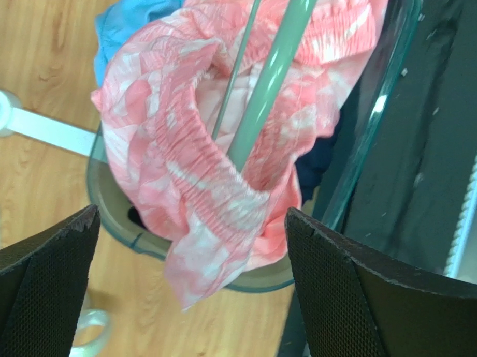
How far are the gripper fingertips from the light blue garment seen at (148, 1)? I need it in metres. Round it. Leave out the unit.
0.24
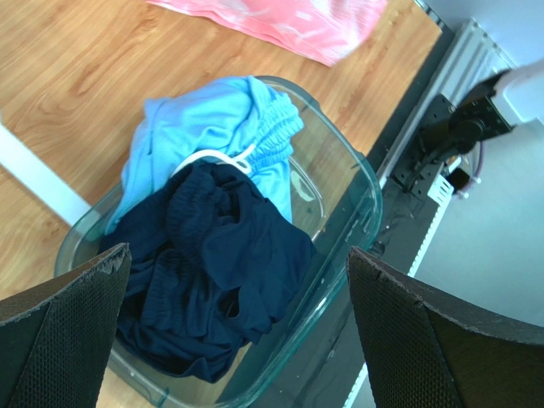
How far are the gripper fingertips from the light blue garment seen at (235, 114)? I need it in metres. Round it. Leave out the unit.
0.27
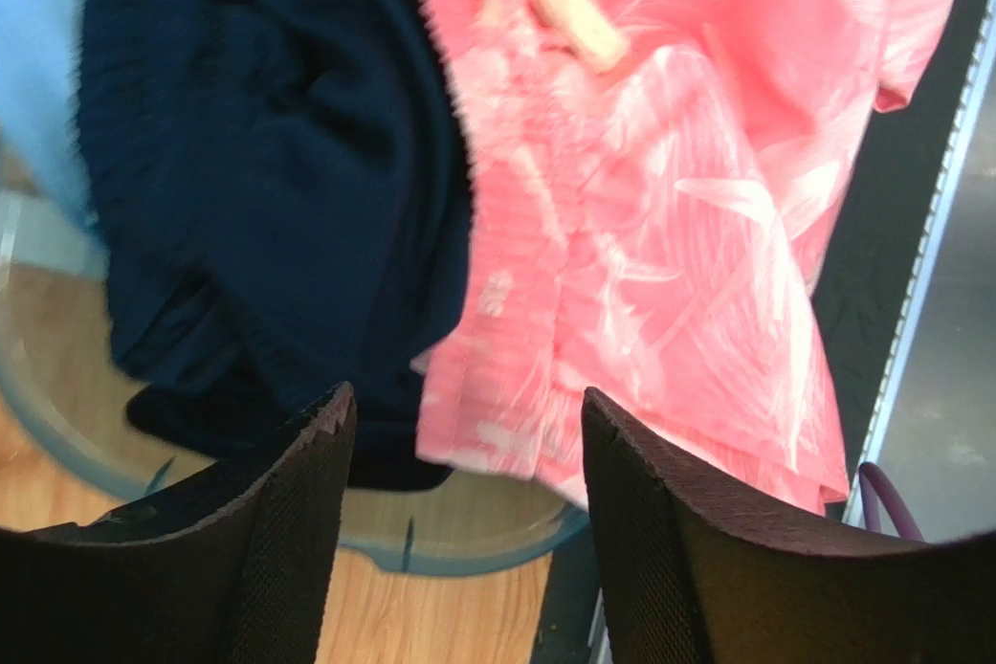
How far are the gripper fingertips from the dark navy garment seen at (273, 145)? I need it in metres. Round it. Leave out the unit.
0.10
